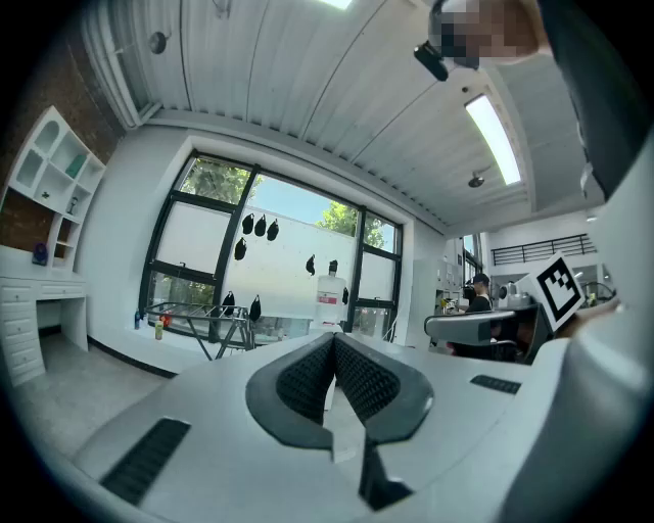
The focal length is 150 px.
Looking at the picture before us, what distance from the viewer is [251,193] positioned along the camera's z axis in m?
1.75

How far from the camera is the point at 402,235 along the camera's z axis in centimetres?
274.8

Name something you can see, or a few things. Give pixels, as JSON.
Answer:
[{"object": "drying rack", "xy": [199, 320]}]

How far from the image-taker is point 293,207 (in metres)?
1.99

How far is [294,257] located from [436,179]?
229.7cm

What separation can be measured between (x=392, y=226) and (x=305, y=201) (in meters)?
1.70

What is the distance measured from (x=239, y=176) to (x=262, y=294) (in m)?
1.55

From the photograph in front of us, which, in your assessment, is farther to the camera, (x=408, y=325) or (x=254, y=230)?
(x=408, y=325)

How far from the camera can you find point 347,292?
2145mm

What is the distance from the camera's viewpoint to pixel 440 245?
294.0 cm

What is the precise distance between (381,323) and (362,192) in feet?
6.94

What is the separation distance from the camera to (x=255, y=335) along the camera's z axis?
1.61 m

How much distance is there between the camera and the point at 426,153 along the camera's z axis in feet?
4.87

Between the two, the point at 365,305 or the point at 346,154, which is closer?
the point at 346,154

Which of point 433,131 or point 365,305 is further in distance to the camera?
point 365,305

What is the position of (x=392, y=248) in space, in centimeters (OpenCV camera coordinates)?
(112.0, -19.8, 272.9)

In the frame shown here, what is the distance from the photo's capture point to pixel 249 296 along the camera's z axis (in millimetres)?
1624

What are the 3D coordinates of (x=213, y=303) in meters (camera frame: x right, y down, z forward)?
(-1.265, 0.474, 1.362)
